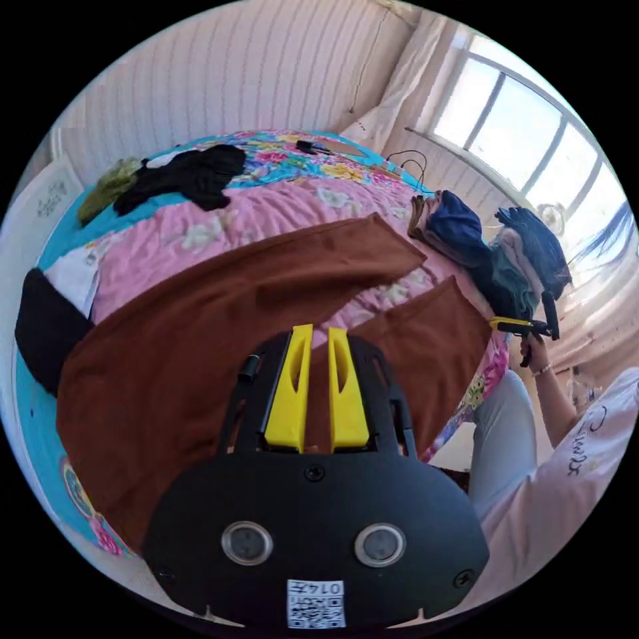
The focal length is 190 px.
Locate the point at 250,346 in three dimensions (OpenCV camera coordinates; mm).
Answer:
(-113, 32, 276)

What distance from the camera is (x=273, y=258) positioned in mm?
363

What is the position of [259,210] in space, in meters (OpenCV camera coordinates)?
(-0.167, -0.301, 0.420)

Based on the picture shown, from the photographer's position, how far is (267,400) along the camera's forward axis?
0.239ft

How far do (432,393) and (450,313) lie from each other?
22.7 cm

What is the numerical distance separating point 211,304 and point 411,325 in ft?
1.27

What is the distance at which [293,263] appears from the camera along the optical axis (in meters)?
0.37

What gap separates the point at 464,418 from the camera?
1.175ft

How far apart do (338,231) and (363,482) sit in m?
0.50

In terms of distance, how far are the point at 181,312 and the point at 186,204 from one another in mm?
404

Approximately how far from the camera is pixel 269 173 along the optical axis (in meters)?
0.57

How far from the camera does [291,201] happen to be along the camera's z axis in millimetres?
460

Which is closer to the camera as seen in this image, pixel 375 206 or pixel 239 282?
pixel 239 282

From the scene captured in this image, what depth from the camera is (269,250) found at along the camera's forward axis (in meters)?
0.37

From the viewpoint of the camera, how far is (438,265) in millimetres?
505

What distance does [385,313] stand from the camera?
371mm

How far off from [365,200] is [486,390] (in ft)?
2.38

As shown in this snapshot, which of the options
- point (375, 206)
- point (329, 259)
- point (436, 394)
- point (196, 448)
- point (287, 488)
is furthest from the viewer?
point (375, 206)

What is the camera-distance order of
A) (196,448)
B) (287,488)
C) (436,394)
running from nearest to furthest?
(287,488), (196,448), (436,394)

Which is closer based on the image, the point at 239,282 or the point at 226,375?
the point at 226,375

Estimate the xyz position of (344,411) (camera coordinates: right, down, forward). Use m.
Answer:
(0.008, 0.035, 0.071)

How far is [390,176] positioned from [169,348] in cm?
125.7

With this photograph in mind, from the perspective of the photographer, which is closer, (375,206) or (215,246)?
(215,246)
